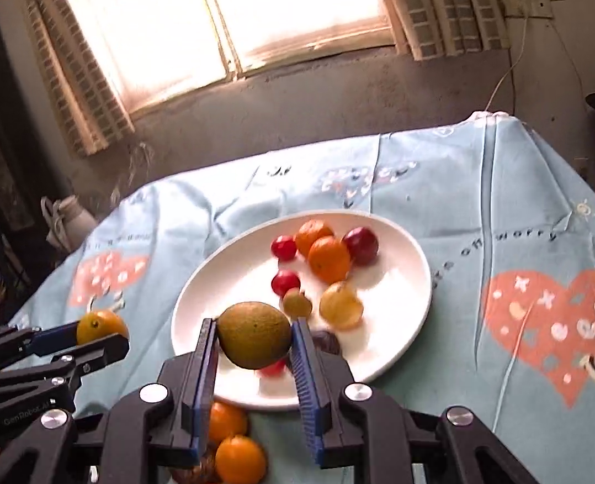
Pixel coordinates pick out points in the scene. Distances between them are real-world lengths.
need distance point column 12, row 152 to point column 47, row 261
Roughly is fine.
Answer: I'd say 25 inches.
Along the viewing direction, how far away is point column 318, row 275? Roughly is fine.
Answer: It's roughly 13 inches from the lens.
Tell me if point column 47, row 261 is nearer to the camera than 100 inches.
Answer: yes
Say how far point column 106, row 176 is from point column 164, row 115. Roughly is fine.
Answer: The distance is about 18 inches.
Is point column 412, row 262 less than 20 inches out from the lens?
Answer: yes
Is the camera closer to point column 178, row 40 than to point column 106, row 176?
Answer: yes
What is the distance between the camera and point column 164, row 115? Roughly is fine.
Answer: Close to 46 inches.
